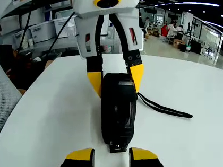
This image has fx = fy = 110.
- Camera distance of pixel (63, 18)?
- Around 94.9 cm
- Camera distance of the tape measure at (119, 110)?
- Around 12.4 cm
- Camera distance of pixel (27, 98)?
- Around 22.9 cm
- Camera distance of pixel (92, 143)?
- Around 14.8 cm
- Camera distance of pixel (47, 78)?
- Around 31.1 cm
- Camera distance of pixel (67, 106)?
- Around 21.3 cm
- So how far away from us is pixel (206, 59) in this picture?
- Around 323.1 cm
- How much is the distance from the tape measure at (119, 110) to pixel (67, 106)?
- Around 13.3 cm
